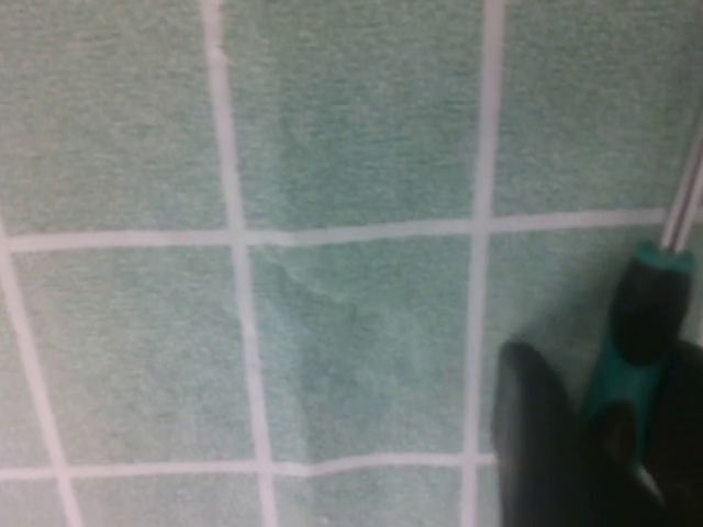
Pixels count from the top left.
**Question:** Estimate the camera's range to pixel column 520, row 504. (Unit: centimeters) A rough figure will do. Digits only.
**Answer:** 7

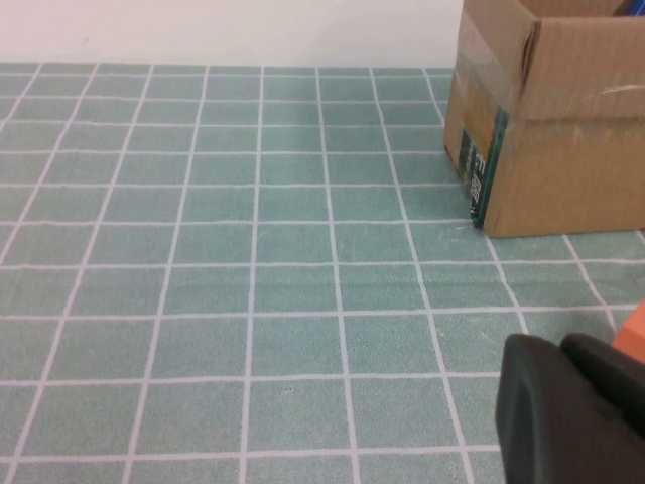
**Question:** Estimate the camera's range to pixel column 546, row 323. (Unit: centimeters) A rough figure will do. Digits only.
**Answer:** 33

